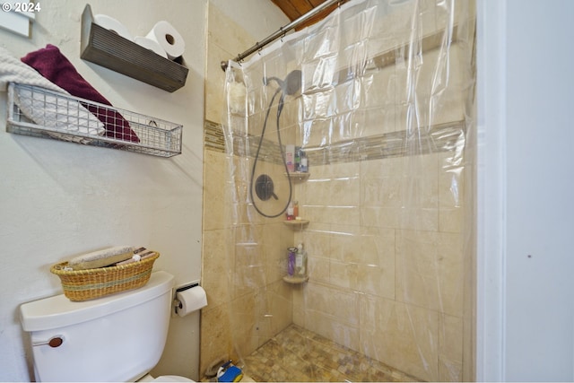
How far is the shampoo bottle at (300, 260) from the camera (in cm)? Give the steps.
Endpoints: (301, 242), (301, 277)
Physical size ≈ 23.0 cm
Size in the image = 277 − 242 = 35 px
Focal length ≈ 210 px
Depth = focal length × physical size / size in the image = 210 × 23.0 / 35 = 138.0 cm
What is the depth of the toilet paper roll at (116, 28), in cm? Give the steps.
Endpoints: (93, 17), (132, 36)
Physical size ≈ 15.6 cm
Size in the image = √((132 − 93)² + (36 − 17)²) = 43 px
Depth = focal length × physical size / size in the image = 210 × 15.6 / 43 = 76.2 cm
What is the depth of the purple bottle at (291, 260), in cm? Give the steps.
Endpoints: (292, 247), (290, 276)
Physical size ≈ 19.3 cm
Size in the image = √((292 − 290)² + (276 − 247)²) = 29 px
Depth = focal length × physical size / size in the image = 210 × 19.3 / 29 = 139.8 cm
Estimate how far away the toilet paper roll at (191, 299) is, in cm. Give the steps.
Endpoints: (175, 306), (206, 295)
Physical size ≈ 16.1 cm
Size in the image = √((206 − 175)² + (306 − 295)²) = 33 px
Depth = focal length × physical size / size in the image = 210 × 16.1 / 33 = 102.5 cm
